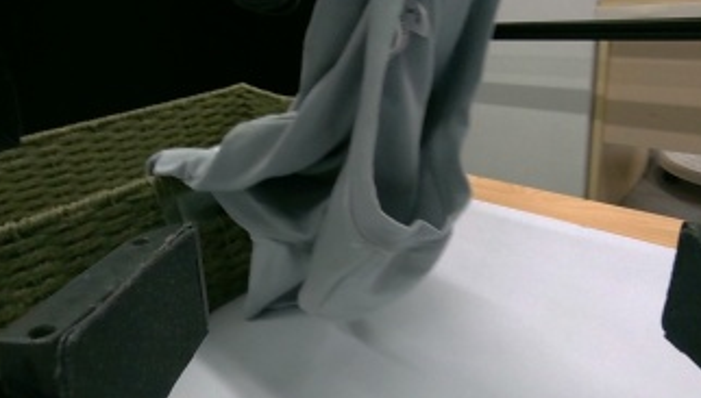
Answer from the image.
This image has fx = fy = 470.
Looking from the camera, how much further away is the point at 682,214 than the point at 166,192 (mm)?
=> 1146 mm
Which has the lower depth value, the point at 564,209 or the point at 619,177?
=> the point at 564,209
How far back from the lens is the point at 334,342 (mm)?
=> 328 mm
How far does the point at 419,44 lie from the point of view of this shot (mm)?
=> 233 mm
